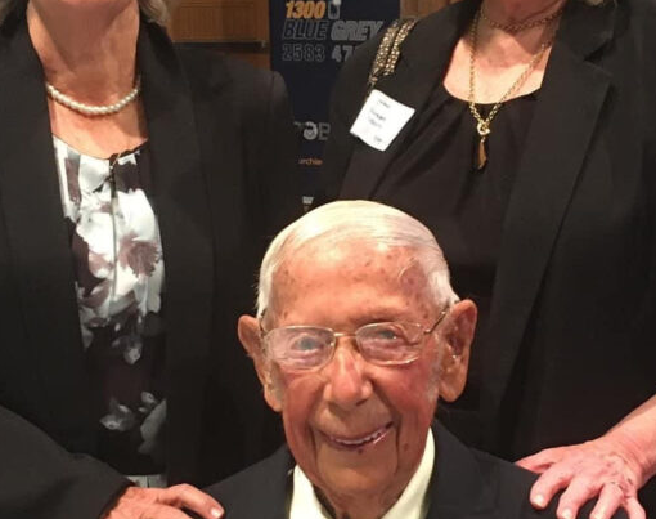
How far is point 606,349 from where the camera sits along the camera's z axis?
1.51 meters

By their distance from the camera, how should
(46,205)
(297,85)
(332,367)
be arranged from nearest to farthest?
(332,367), (46,205), (297,85)

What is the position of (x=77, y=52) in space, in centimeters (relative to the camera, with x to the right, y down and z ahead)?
(-32, -27, 152)

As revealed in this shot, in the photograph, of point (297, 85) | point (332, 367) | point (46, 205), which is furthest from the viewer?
point (297, 85)

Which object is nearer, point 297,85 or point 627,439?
point 627,439

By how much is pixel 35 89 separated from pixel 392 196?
1.63ft

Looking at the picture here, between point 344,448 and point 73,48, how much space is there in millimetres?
645

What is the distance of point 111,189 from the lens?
1485 mm

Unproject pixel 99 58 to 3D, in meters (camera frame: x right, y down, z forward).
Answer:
(-0.30, -0.26, 1.53)

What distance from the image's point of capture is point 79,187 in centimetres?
147

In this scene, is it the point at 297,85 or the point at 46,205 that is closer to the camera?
the point at 46,205

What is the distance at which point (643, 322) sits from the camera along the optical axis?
1513 millimetres

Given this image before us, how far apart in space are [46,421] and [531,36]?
32.8 inches

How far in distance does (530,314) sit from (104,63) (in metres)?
0.64

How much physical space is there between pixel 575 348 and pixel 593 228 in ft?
0.51

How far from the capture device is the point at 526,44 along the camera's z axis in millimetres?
1632

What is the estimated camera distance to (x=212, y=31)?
8.87m

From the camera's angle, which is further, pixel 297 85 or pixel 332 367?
pixel 297 85

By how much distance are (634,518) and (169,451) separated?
58cm

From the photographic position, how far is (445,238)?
1.56 m

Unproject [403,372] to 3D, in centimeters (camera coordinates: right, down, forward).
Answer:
(8, 12, 122)

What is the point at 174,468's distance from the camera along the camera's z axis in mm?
1493

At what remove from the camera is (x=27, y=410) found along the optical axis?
4.76 feet
